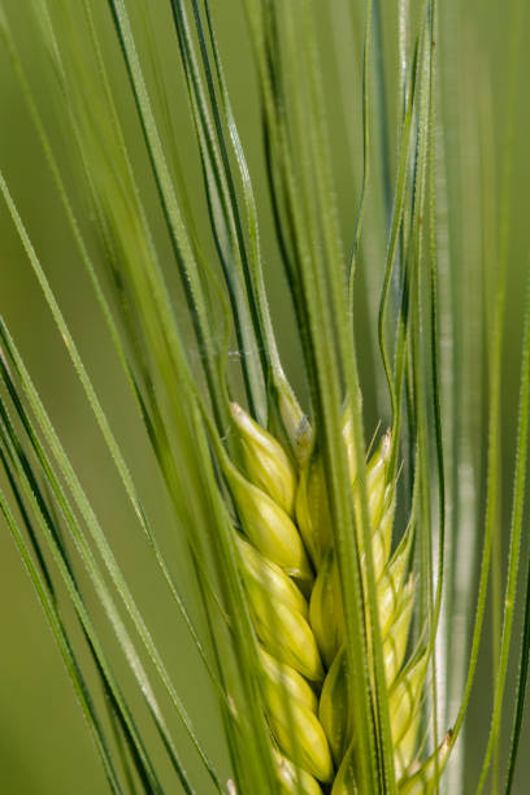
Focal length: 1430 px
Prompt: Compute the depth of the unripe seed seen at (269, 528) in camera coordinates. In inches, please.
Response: 4

